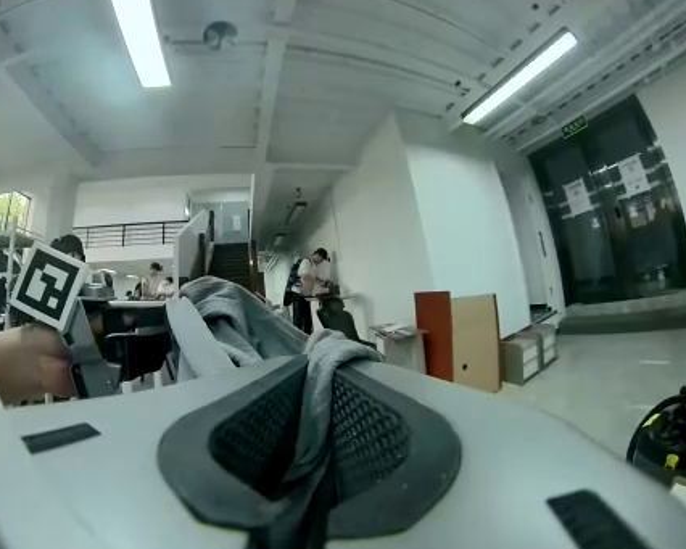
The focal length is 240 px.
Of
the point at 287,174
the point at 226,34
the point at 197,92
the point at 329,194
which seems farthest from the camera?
the point at 329,194

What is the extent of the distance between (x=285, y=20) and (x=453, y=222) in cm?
215.1

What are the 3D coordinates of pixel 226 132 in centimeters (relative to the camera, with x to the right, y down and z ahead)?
(-123.5, -150.0, 212.5)

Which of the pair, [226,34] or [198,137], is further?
[198,137]

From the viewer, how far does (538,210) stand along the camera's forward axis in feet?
10.179

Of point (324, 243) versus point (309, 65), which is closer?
point (309, 65)

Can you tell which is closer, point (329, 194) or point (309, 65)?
point (309, 65)

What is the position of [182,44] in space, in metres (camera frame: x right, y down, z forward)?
(-1.080, -1.567, 0.995)

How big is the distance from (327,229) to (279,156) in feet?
6.157

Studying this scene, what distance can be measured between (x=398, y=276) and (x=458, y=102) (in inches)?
79.90

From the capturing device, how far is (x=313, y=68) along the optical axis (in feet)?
5.025

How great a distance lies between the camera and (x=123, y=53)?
2.809ft

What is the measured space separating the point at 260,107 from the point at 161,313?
215.6 cm

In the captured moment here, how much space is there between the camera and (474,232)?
2.343 metres

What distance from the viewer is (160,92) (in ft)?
4.416

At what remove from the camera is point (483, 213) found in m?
2.446

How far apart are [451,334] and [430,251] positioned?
71.1 centimetres

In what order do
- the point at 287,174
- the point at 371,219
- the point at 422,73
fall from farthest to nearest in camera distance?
the point at 287,174 → the point at 371,219 → the point at 422,73

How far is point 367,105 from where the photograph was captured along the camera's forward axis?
210.4 centimetres

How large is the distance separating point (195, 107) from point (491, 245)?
3.285 meters

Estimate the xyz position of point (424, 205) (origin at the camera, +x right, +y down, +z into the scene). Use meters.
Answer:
(0.759, -0.620, 2.141)

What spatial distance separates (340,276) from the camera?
4.019 m

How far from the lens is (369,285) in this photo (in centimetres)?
314.4
